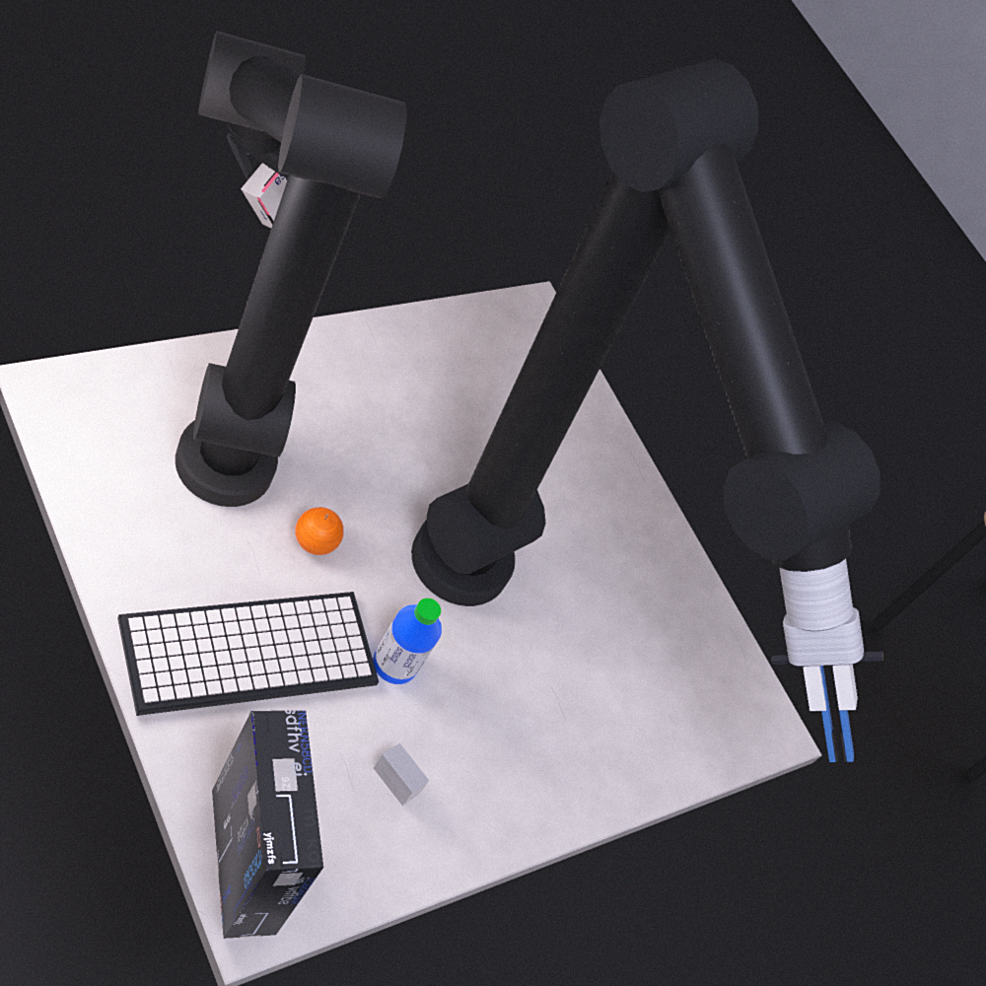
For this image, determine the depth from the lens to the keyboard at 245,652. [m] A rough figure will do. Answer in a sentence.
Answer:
It's roughly 1.9 meters from the lens.
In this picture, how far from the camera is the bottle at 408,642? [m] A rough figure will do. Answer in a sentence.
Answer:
It's about 1.8 meters away.
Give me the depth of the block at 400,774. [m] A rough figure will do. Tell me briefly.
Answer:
Roughly 1.8 meters from the viewpoint.
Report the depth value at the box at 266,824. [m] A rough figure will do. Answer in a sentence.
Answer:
It's 1.5 meters away.
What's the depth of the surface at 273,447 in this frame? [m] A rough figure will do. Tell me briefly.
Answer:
Roughly 1.9 meters from the viewpoint.
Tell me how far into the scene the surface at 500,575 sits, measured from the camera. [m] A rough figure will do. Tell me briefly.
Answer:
2.0 meters, roughly.
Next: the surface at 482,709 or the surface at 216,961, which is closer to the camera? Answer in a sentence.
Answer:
The surface at 216,961 is closer to the camera.
